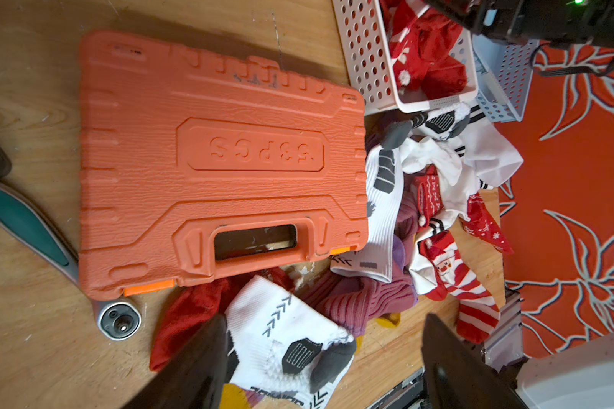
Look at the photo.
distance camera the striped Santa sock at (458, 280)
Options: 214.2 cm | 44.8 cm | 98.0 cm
44.8 cm
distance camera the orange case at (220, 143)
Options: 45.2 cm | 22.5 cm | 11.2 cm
22.5 cm
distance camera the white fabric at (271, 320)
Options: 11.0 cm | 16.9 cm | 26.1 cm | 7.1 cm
26.1 cm
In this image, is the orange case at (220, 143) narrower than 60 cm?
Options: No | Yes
Yes
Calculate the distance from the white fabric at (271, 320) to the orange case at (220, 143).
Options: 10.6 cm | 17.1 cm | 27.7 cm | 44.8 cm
17.1 cm
